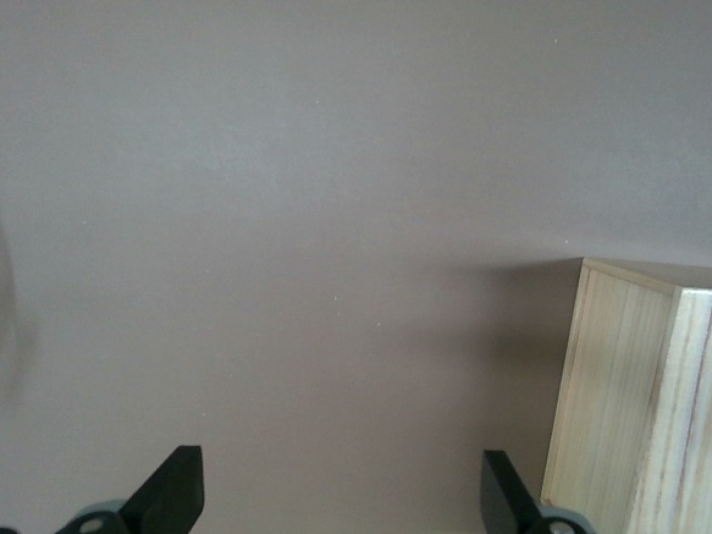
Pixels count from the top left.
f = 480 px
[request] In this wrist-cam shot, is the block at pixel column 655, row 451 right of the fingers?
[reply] yes
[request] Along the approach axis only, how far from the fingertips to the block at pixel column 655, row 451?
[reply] Roughly 25.3 cm.
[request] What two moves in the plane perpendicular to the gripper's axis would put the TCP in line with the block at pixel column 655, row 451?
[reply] 26.5 cm right, then 9.9 cm down.
